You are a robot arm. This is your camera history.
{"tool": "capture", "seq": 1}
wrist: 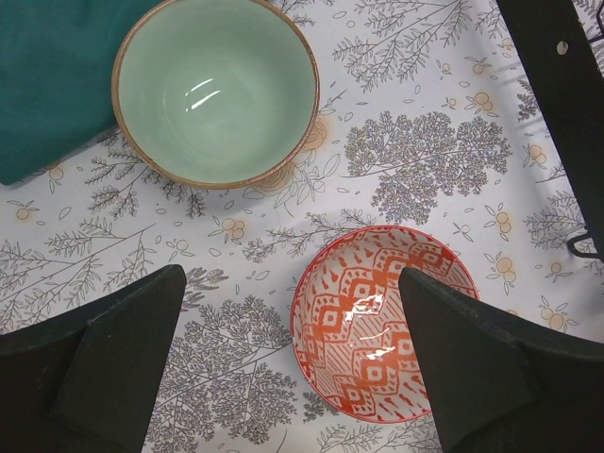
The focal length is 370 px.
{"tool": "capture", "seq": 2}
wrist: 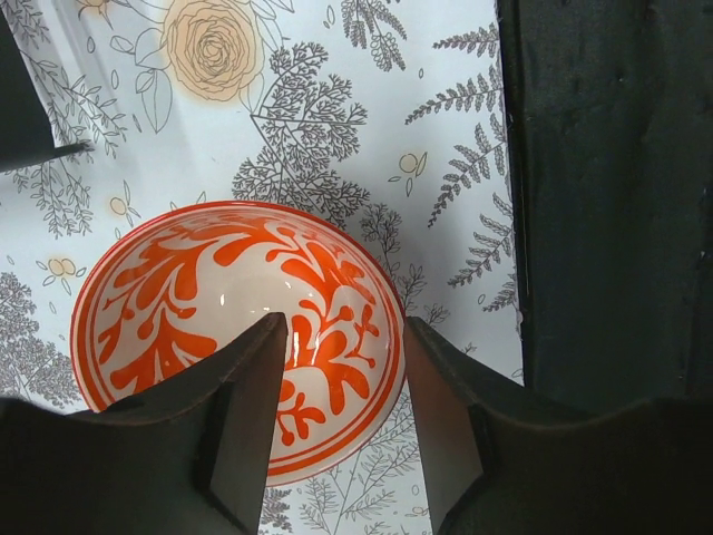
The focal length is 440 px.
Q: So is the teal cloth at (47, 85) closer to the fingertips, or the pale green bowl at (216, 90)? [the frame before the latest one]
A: the pale green bowl
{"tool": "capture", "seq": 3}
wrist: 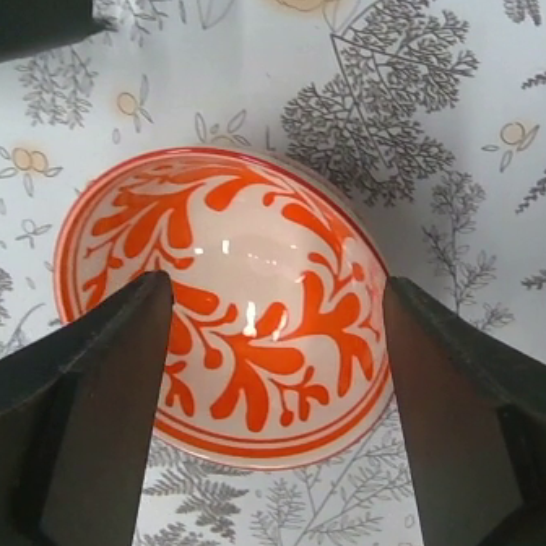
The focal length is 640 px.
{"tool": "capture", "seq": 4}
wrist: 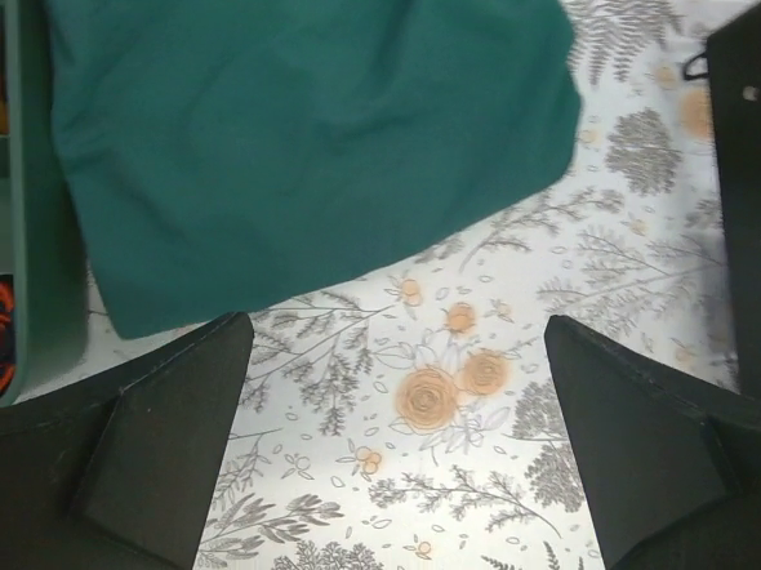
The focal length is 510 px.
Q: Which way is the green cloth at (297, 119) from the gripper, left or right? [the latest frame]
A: Left.
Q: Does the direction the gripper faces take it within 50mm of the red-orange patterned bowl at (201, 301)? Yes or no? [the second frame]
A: No.
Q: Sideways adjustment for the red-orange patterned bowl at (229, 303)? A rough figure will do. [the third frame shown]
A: Maybe 18mm to the left.
